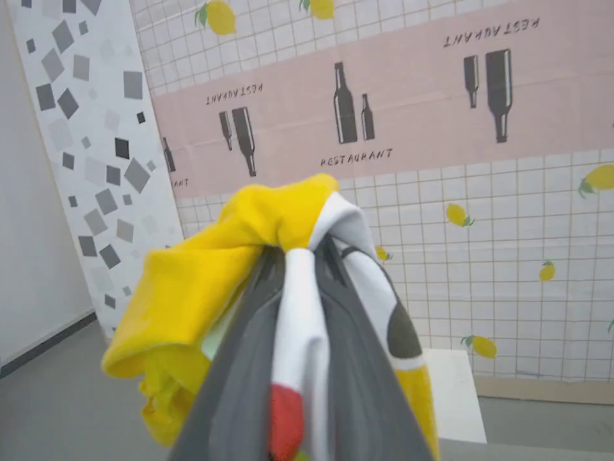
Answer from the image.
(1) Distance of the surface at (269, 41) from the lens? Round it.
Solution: 74 centimeters
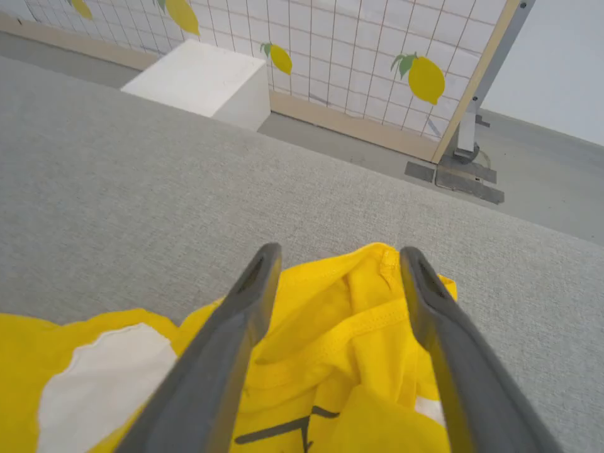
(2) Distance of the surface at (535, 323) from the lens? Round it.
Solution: 19 centimeters
